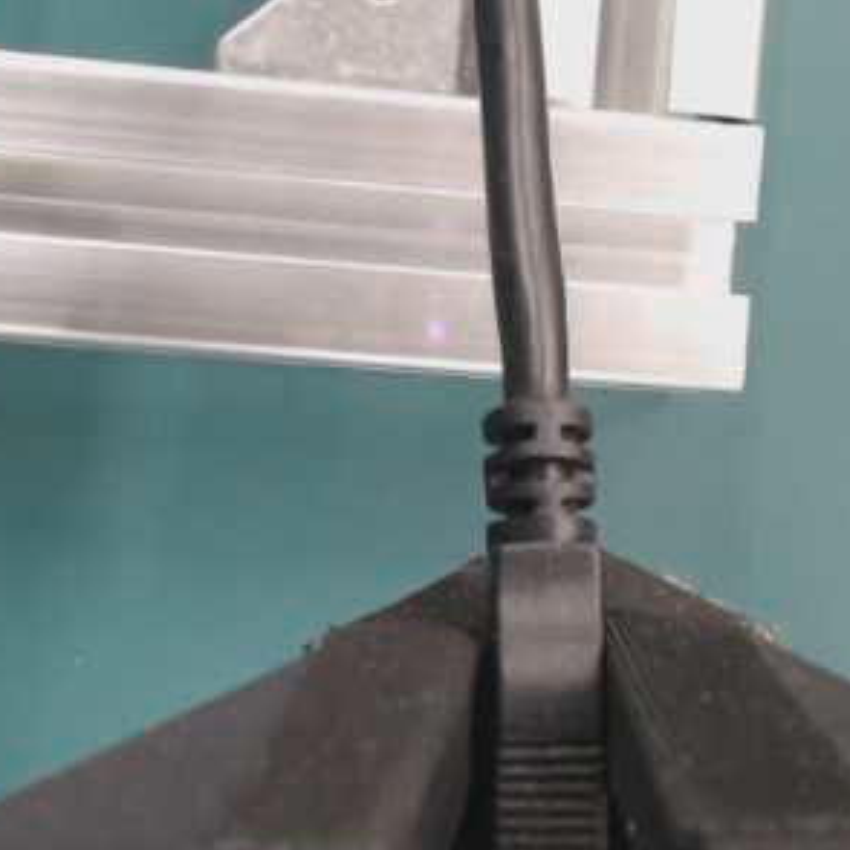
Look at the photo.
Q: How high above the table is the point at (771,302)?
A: 0 millimetres
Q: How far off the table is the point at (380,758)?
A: 144 millimetres
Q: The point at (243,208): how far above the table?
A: 22 millimetres
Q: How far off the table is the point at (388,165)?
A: 26 millimetres
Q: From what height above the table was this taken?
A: 224 millimetres
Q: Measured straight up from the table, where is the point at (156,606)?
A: 0 millimetres
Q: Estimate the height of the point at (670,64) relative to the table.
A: 27 millimetres
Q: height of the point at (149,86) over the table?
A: 28 millimetres
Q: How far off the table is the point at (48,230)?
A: 22 millimetres
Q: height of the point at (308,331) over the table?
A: 24 millimetres
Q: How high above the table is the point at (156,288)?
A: 24 millimetres
